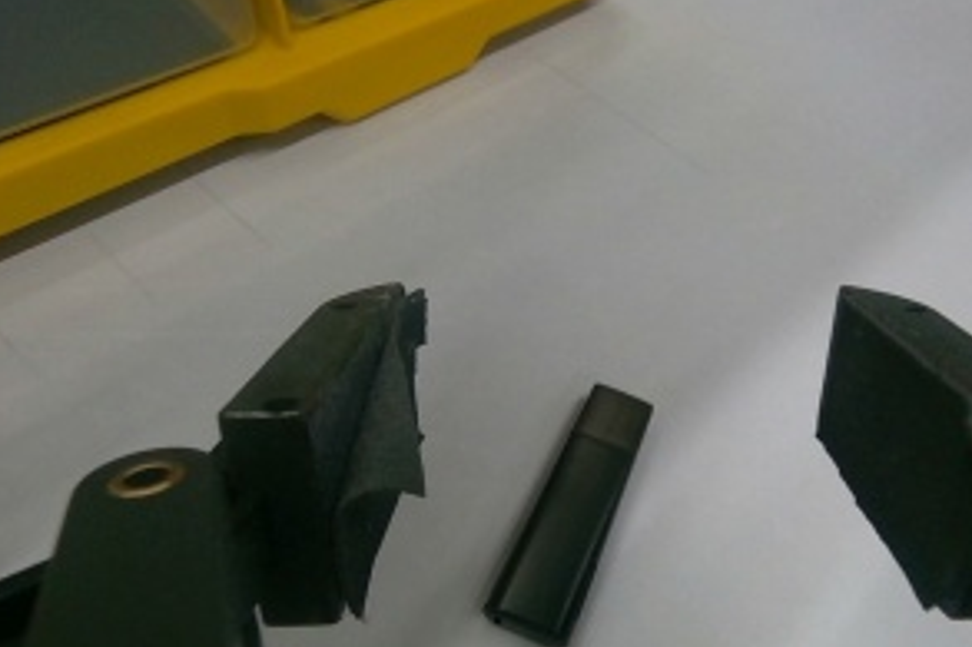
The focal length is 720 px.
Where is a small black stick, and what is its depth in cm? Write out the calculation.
Pixel: (572, 512)
Endpoints: (538, 500), (609, 528)
Size in the image = √((609 - 538)² + (528 - 500)²) = 76 px
Actual size ≈ 1.6 cm
Distance from the camera = focal length · actual size / size in the image = 720 · 1.6 / 76 = 15.2 cm
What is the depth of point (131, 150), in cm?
17.7
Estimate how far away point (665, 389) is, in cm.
18.2
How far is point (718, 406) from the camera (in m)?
0.182
